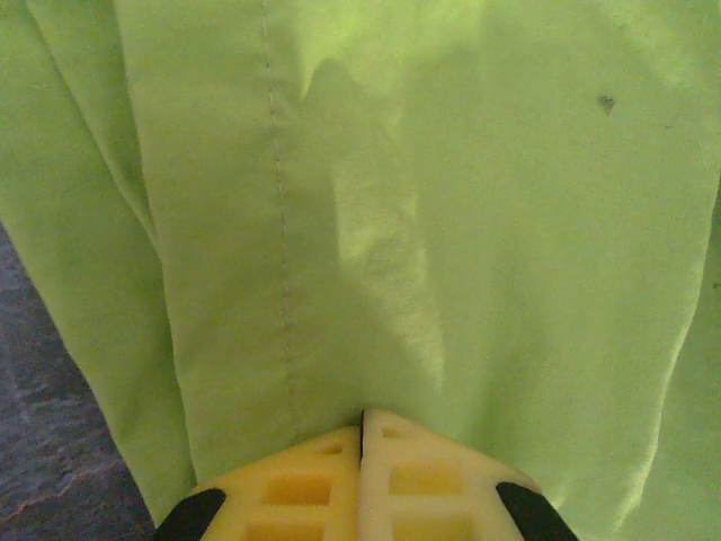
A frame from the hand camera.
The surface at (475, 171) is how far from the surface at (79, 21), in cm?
about 8 cm
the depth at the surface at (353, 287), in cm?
about 9 cm
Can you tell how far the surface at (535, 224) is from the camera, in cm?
about 11 cm
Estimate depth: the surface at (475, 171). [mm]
about 98 mm
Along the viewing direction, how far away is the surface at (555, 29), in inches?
about 4 in
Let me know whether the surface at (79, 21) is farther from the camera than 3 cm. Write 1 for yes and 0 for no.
1
